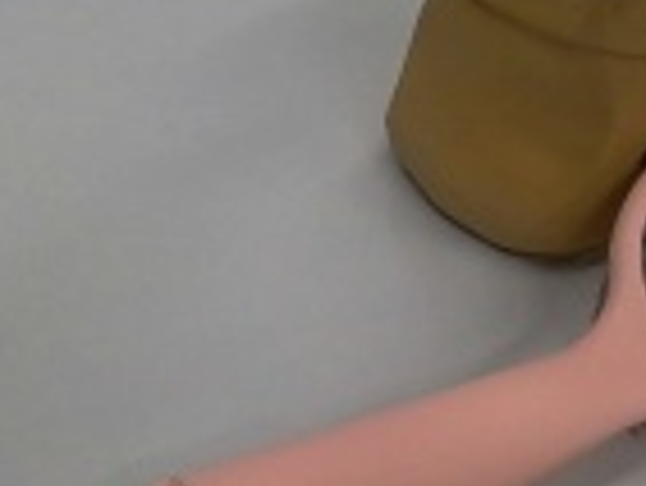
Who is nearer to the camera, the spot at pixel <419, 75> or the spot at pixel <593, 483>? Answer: The spot at pixel <593, 483>.
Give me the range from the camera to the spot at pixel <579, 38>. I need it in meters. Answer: 0.205 m.
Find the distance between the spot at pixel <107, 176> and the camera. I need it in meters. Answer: 0.254 m.
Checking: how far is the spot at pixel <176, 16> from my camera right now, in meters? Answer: 0.303 m.
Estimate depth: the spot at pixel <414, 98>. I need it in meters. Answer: 0.244 m.
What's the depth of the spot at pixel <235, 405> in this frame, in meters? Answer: 0.211 m.
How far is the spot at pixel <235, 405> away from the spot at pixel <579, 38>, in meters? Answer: 0.103 m.
